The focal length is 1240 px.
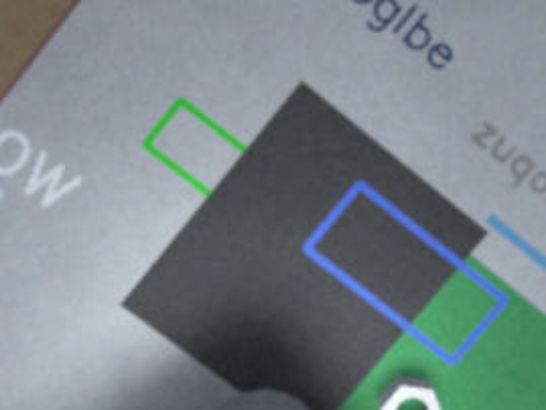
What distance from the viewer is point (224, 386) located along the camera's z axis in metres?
0.440

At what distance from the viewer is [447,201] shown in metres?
0.430

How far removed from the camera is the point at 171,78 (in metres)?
0.415

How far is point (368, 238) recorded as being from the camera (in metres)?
0.431
